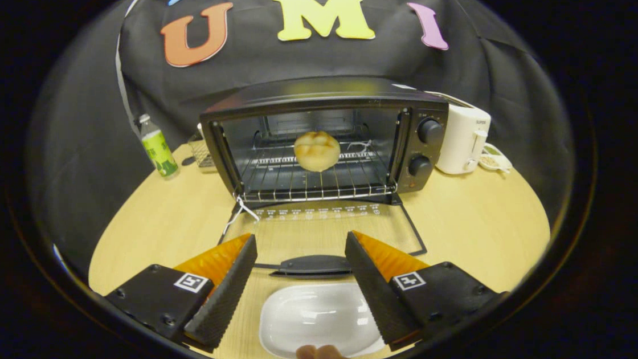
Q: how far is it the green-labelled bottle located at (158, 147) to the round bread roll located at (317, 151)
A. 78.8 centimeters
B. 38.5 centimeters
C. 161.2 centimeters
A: B
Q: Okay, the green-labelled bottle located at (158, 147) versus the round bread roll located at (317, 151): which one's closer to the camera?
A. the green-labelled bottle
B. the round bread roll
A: B
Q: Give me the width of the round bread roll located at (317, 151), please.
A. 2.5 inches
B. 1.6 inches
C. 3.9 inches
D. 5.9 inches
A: A
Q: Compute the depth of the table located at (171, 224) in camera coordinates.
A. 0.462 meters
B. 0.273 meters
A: B
